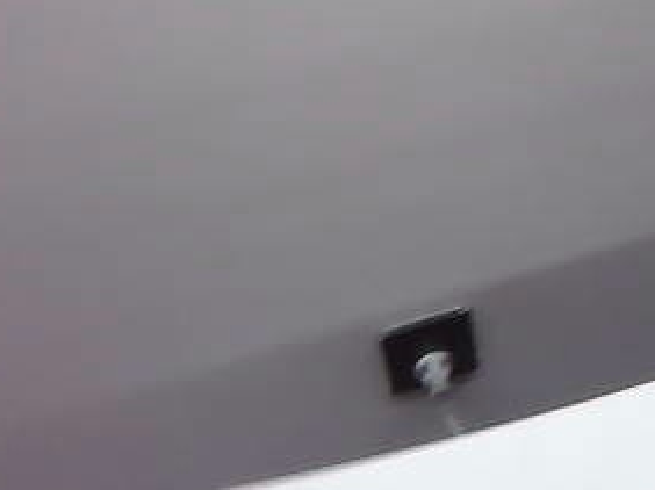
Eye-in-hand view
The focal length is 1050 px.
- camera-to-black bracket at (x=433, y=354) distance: 97.4 centimeters
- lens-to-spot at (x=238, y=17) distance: 72.3 centimeters
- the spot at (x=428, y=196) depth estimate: 86.0 centimeters
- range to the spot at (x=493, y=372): 101.3 centimeters
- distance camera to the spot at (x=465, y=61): 78.2 centimeters
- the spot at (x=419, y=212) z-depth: 87.0 centimeters
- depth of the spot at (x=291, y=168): 81.5 centimeters
